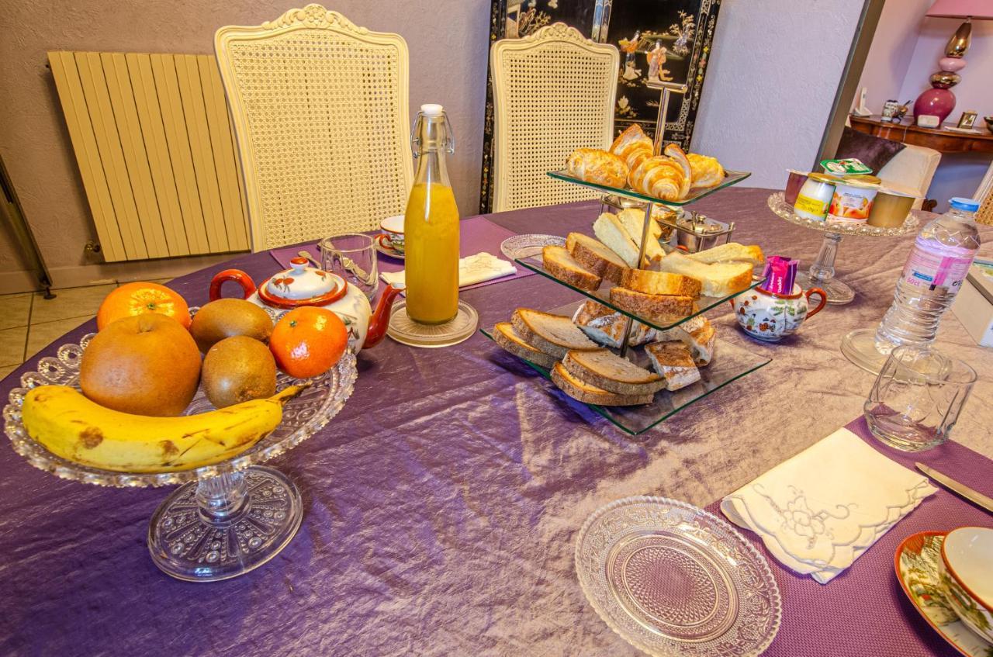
Determine whether the glass bottle of orange juice at (431, 223) is narrower than 100 mm. Answer: Yes.
Is the banana more than 50 mm wide, edge to edge? Answer: No.
Tell me: the cream napkin at (826, 504) or the banana, which is nearer the camera? Answer: The banana.
What depth does the camera see the glass bottle of orange juice at (431, 223) at, in mm? Roughly is fine. Answer: Approx. 755 mm.
What would the banana measure tip to tip, in mm? Roughly is fine. Answer: Approx. 169 mm.
Compute the real length of the glass bottle of orange juice at (431, 223). (Unit: mm) Roughly is fine. Answer: Approx. 253 mm.
